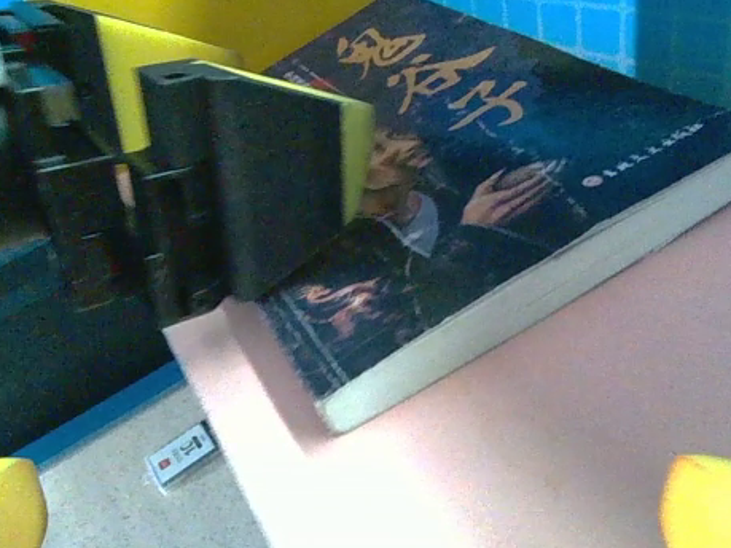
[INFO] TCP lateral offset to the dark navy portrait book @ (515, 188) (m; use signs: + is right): +0.048
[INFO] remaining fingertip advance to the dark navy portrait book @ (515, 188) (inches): 4.0
